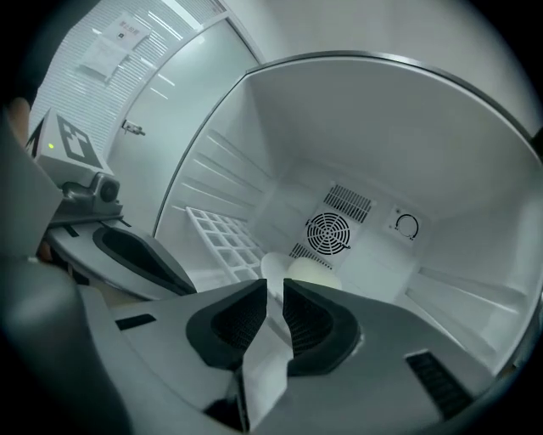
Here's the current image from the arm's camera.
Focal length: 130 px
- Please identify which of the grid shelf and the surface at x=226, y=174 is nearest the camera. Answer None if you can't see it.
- The grid shelf.
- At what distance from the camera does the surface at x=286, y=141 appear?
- 259 millimetres.
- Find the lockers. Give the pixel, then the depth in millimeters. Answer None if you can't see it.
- None
